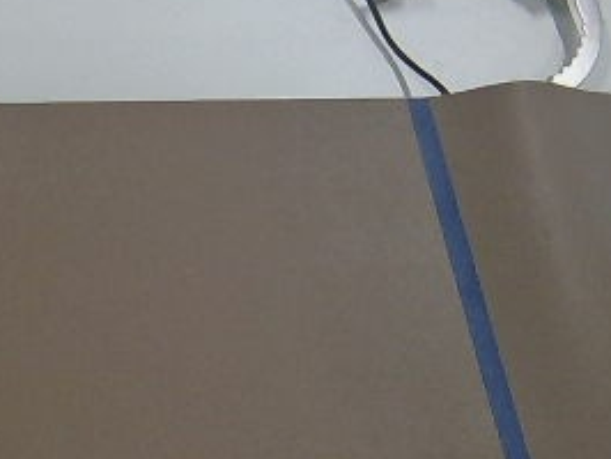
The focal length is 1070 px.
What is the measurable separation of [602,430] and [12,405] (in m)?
0.24

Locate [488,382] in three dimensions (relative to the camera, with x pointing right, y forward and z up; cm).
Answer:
(7.3, 44.0, -6.2)

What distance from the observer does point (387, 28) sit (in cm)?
65.3

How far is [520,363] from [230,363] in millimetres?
123

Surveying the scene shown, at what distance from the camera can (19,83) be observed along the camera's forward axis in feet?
1.82

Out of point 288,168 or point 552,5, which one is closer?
point 288,168

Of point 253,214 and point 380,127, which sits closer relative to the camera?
point 253,214

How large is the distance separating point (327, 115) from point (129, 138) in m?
0.09

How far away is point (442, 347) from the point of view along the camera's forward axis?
0.44m

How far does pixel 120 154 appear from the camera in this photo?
435 millimetres

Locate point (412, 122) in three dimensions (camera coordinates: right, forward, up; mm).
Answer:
(46, 489, 47)

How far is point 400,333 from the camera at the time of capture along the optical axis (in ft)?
1.44

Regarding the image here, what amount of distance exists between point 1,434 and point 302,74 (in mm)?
316

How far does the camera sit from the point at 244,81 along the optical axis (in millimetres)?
604

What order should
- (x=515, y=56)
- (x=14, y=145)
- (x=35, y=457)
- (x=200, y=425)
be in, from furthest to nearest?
(x=515, y=56) > (x=14, y=145) > (x=200, y=425) > (x=35, y=457)

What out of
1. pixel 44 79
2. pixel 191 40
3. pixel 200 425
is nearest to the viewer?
pixel 200 425

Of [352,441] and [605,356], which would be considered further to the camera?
[605,356]

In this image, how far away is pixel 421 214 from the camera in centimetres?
46.8

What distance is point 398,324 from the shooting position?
0.44 meters

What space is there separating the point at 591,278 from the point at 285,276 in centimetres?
13.8

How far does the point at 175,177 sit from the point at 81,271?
0.06 meters

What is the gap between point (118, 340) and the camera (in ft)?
1.30

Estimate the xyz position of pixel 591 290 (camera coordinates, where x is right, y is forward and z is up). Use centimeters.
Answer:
(12.2, 47.7, -2.7)
